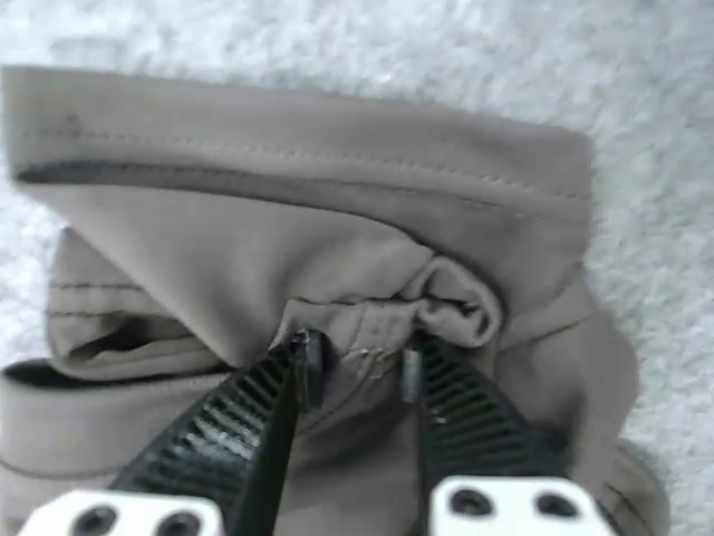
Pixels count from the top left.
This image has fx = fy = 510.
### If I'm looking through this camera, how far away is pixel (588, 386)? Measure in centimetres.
10.6 cm.

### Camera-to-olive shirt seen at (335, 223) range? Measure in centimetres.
10.3 cm.

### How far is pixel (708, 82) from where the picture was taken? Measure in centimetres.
9.9 cm.

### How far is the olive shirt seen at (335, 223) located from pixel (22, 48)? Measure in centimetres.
7.0 cm.

